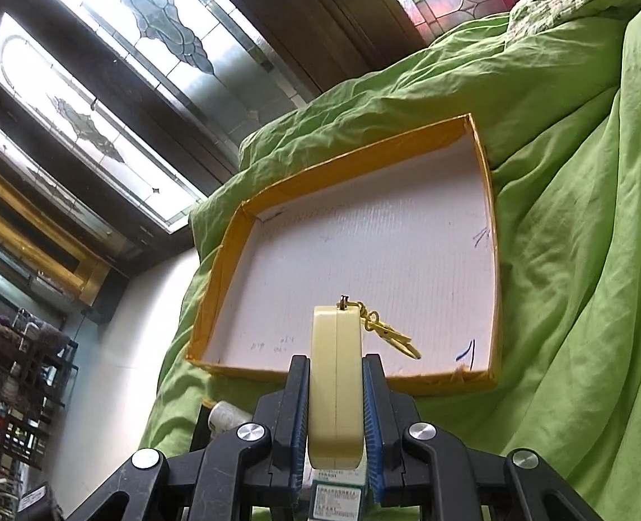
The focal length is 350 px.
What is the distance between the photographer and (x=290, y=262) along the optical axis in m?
0.38

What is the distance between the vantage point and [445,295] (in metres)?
0.24

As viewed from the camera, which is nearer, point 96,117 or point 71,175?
point 96,117

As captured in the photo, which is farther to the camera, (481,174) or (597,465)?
(481,174)

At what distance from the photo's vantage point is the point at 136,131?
4.343 ft

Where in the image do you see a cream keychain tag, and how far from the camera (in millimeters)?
[336, 382], 102 millimeters

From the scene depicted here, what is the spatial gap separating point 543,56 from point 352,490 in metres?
0.38

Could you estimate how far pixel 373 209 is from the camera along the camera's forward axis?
1.115 ft

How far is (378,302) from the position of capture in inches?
11.04

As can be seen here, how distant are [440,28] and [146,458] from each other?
1094 millimetres

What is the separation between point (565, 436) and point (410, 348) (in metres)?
0.12

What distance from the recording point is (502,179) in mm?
262

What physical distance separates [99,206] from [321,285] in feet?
6.86

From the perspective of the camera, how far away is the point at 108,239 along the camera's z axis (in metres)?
2.18

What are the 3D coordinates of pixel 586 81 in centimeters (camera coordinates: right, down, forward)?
(23.6, -16.7, 20.9)

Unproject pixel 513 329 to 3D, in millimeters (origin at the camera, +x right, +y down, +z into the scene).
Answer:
(133, 46, 209)

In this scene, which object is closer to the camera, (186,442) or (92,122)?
(186,442)

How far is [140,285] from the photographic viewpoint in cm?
231.5
